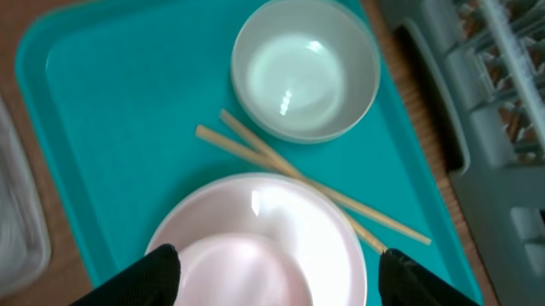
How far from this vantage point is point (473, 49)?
0.778 ft

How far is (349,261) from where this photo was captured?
0.268m

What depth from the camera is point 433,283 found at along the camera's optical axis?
69 millimetres

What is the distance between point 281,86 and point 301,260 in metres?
0.158

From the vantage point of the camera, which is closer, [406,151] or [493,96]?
[493,96]

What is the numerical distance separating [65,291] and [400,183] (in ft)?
1.018

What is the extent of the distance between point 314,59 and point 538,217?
0.229 m

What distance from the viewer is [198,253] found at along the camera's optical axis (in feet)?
0.867

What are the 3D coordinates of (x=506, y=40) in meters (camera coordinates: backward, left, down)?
(-0.208, -0.163, -0.078)

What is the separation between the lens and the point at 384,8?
0.306 m

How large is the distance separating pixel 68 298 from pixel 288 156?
22.0 cm

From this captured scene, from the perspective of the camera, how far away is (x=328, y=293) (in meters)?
0.272

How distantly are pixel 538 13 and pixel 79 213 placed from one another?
478mm

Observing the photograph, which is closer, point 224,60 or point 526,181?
point 526,181

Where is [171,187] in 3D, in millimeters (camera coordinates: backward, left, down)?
(-273, 88, 30)

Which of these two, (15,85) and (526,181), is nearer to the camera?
(526,181)

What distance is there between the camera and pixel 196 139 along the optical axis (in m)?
0.278

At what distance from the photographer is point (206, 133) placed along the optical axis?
0.903ft

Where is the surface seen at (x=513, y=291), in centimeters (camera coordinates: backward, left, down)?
(-27.5, -22.1, 12.7)

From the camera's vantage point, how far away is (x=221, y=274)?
0.871ft

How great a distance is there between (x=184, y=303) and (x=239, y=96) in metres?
0.177
